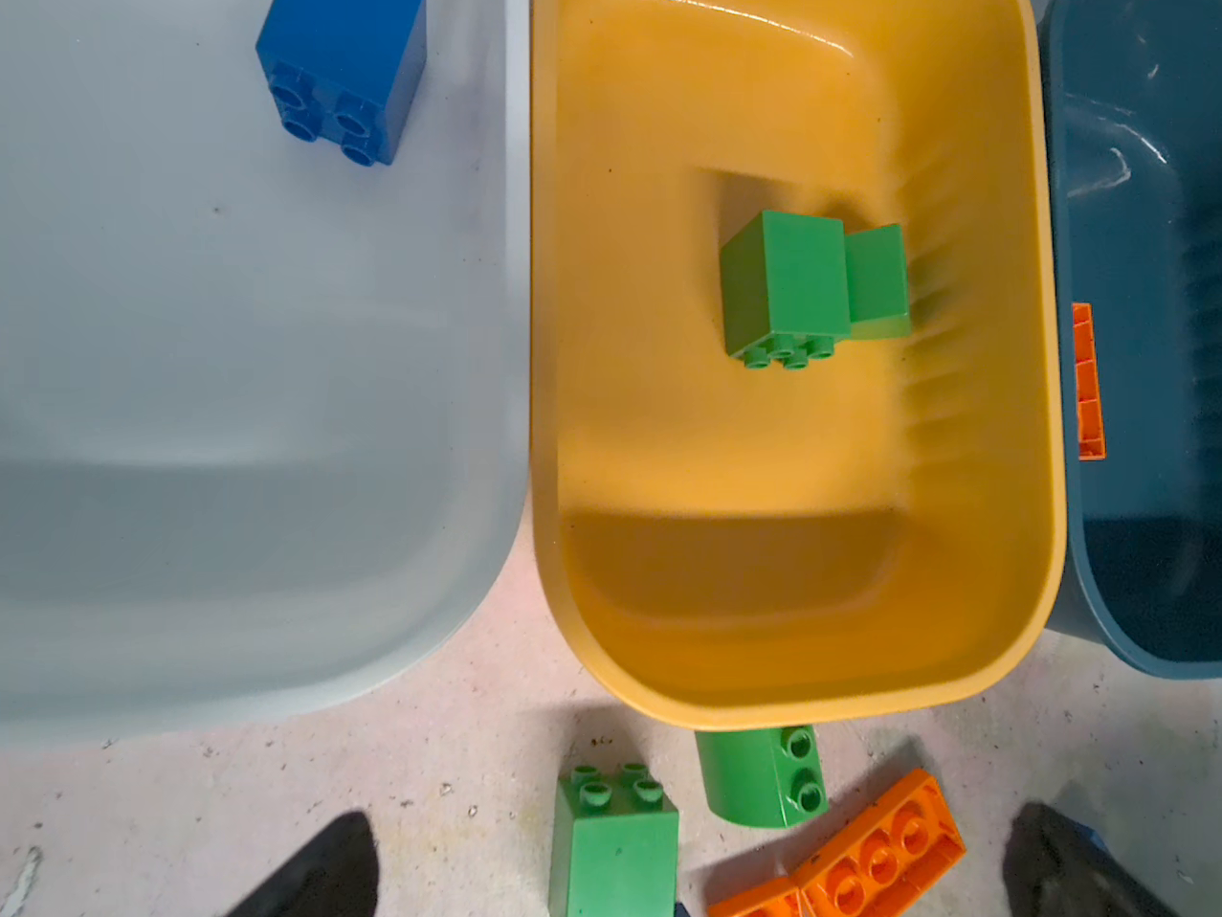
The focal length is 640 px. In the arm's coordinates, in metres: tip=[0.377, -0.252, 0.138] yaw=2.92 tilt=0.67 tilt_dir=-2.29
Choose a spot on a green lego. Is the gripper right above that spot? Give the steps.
Green lego: at (760, 767)
Spot straight below the gripper: (551, 663)
Gap right in the picture ≈ 0.062 m
Gap up in the picture ≈ -0.030 m
Picture right, in the arm's axes = (cos(yaw), sin(yaw)) = (cos(2.92), sin(2.92)) = (-0.976, 0.220)
Picture up, in the arm's axes = (-sin(yaw), cos(yaw)) = (-0.220, -0.976)
Move = gap right · picture right + gap up · picture up = 0.062 · (-0.976, 0.220) + (-0.030) · (-0.220, -0.976) = (-0.054, 0.043) m
Target = tip + move = (0.377, -0.252) + (-0.054, 0.043) = (0.323, -0.209) m
Length of the move = √((-0.054)² + 0.043²) = 0.069 m
Lined up (within 0.02 m)? 0.069 ≥ 0.02, so no
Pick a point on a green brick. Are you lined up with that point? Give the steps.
Green brick: at (786, 257)
Spot straight below the gripper: (551, 663)
Gap right in the picture ≈ 0.067 m
Gap up in the picture ≈ 0.121 m
Picture right, in the arm's axes = (cos(yaw), sin(yaw)) = (cos(2.92), sin(2.92)) = (-0.976, 0.220)
Picture up, in the arm's axes = (-sin(yaw), cos(yaw)) = (-0.220, -0.976)
Move = gap right · picture right + gap up · picture up = 0.067 · (-0.976, 0.220) + 0.121 · (-0.220, -0.976) = (-0.092, -0.103) m
Target = tip + move = (0.377, -0.252) + (-0.092, -0.103) = (0.285, -0.355) m
Length of the move = √((-0.092)² + (-0.103)²) = 0.138 m
Lined up (within 0.02 m)? 0.138 ≥ 0.02, so no
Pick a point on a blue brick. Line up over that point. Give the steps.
Blue brick: at (340, 45)
Spot straight below the gripper: (551, 663)
Gap right in the picture ≈ -0.063 m
Gap up in the picture ≈ 0.159 m
Picture right, in the arm's axes = (cos(yaw), sin(yaw)) = (cos(2.92), sin(2.92)) = (-0.976, 0.220)
Picture up, in the arm's axes = (-sin(yaw), cos(yaw)) = (-0.220, -0.976)
Move = gap right · picture right + gap up · picture up = -0.063 · (-0.976, 0.220) + 0.159 · (-0.220, -0.976) = (0.027, -0.169) m
Target = tip + move = (0.377, -0.252) + (0.027, -0.169) = (0.404, -0.421) m
Length of the move = √(0.027² + (-0.169)²) = 0.171 m
Lined up already (within 0.02 m)? 0.171 ≥ 0.02, so no
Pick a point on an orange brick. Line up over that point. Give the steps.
Orange brick: at (895, 851)
Spot straight below the gripper: (551, 663)
Gap right in the picture ≈ 0.123 m
Gap up in the picture ≈ -0.070 m
Picture right, in the arm's axes = (cos(yaw), sin(yaw)) = (cos(2.92), sin(2.92)) = (-0.976, 0.220)
Picture up, in the arm's axes = (-sin(yaw), cos(yaw)) = (-0.220, -0.976)
Move = gap right · picture right + gap up · picture up = 0.123 · (-0.976, 0.220) + (-0.070) · (-0.220, -0.976) = (-0.105, 0.095) m
Target = tip + move = (0.377, -0.252) + (-0.105, 0.095) = (0.272, -0.157) m
Length of the move = √((-0.105)² + 0.095²) = 0.142 m
Lined up already (within 0.02 m)? 0.142 ≥ 0.02, so no
